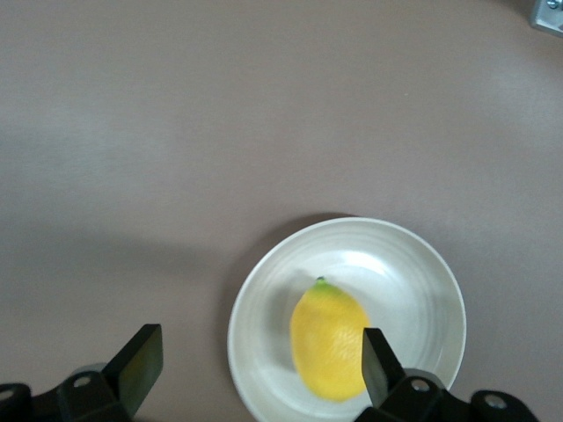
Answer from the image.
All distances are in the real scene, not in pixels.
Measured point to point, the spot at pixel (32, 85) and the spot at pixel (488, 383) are 18in apart.
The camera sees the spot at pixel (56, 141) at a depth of 10in.
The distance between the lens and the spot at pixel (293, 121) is 11in.
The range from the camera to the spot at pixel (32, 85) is 10in.
